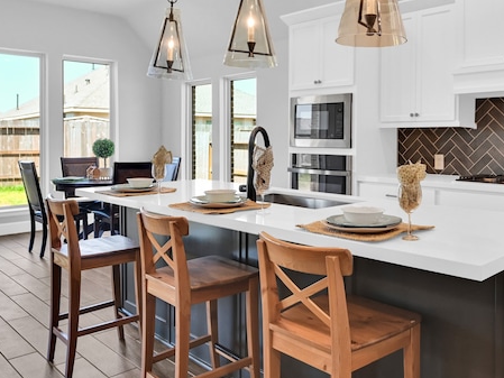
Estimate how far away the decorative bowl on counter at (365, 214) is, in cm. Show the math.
Edges: (341, 210), (383, 212)
True size ≈ 14.8 cm
Size in pixels = √((383 - 341)² + (212 - 210)²) = 42 px
Focal length ≈ 490 px
Distance from the camera = focal length × true size / size in pixels = 490 × 14.8 / 42 = 172.7 cm
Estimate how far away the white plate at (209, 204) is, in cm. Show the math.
Edges: (189, 202), (246, 202)
True size ≈ 26.7 cm
Size in pixels = 246 - 189 = 57 px
Distance from the camera = focal length × true size / size in pixels = 490 × 26.7 / 57 = 229.5 cm
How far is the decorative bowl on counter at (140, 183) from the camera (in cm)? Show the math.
Edges: (127, 183), (152, 183)
True size ≈ 15.3 cm
Size in pixels = 152 - 127 = 25 px
Distance from the camera = focal length × true size / size in pixels = 490 × 15.3 / 25 = 299.9 cm
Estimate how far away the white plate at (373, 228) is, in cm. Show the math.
Edges: (324, 222), (401, 222)
True size ≈ 26.7 cm
Size in pixels = 401 - 324 = 77 px
Distance from the camera = focal length × true size / size in pixels = 490 × 26.7 / 77 = 169.9 cm
